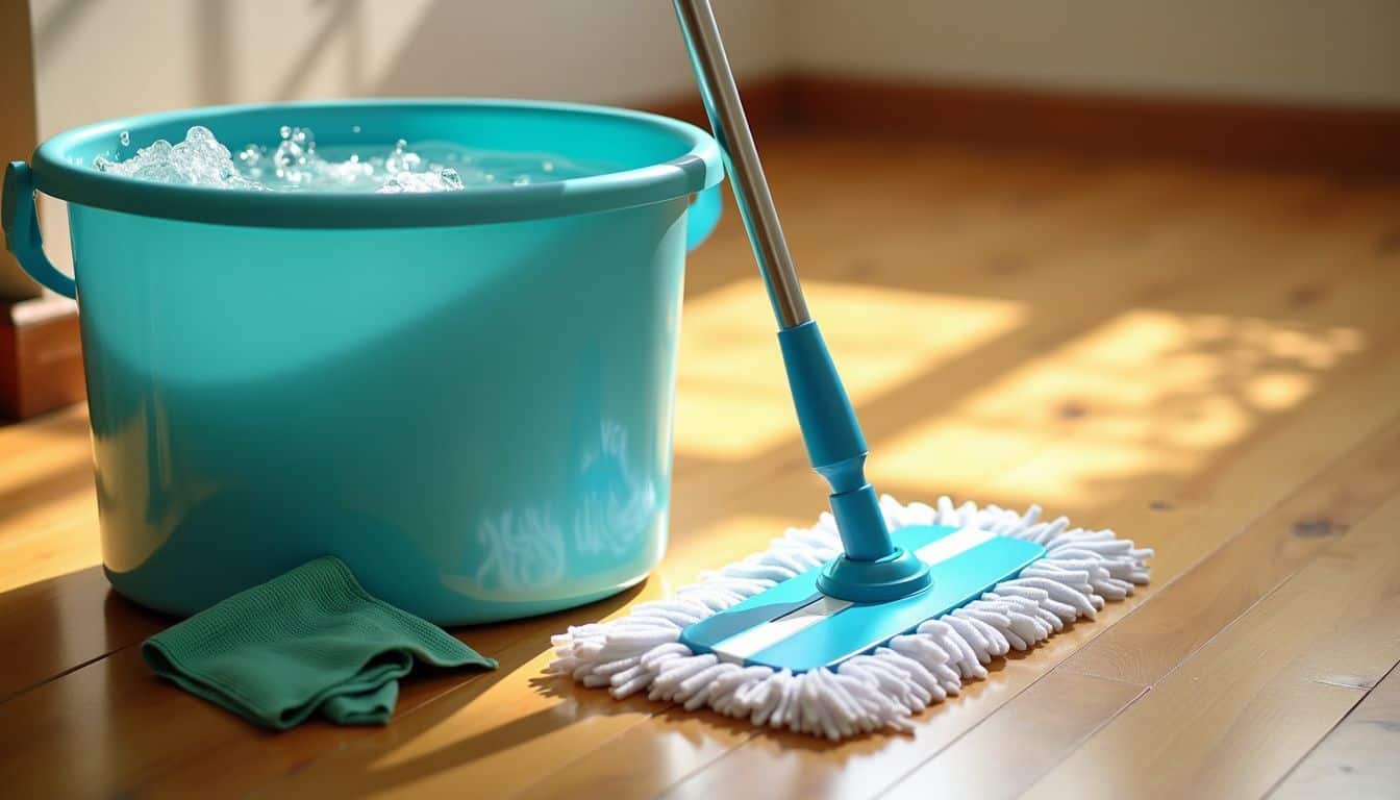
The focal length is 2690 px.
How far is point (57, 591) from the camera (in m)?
1.424
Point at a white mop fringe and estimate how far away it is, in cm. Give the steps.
Position in the image: (875, 671)
Opposite edges: (552, 671), (1148, 571)
Apparent span = √((1148 - 552)² + (671 - 571)²) = 604 px
True span ≈ 29.4 cm
Distance from the camera = focal length · true span / apparent span = 2690 · 29.4 / 604 = 130.9 cm
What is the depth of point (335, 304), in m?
1.293
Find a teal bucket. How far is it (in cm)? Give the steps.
Position in the image: (383, 358)
Opposite edges: (88, 358), (675, 358)
Apparent span = 675 - 88 = 587 px
True span ≈ 29.0 cm
Distance from the camera = focal length · true span / apparent span = 2690 · 29.0 / 587 = 132.9 cm
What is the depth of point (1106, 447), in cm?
165.6
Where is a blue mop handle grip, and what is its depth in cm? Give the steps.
Position in the image: (834, 441)
Opposite edges: (796, 325), (874, 557)
Apparent span = √((874 - 796)² + (557 - 325)²) = 245 px
True span ≈ 12.2 cm
Distance from the camera = focal length · true span / apparent span = 2690 · 12.2 / 245 = 134.0 cm
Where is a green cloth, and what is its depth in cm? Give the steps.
Position in the image: (304, 649)
Opposite edges: (142, 654), (492, 660)
Apparent span = √((492 - 142)² + (660 - 654)²) = 350 px
True span ≈ 16.9 cm
Distance from the camera = focal length · true span / apparent span = 2690 · 16.9 / 350 = 129.9 cm
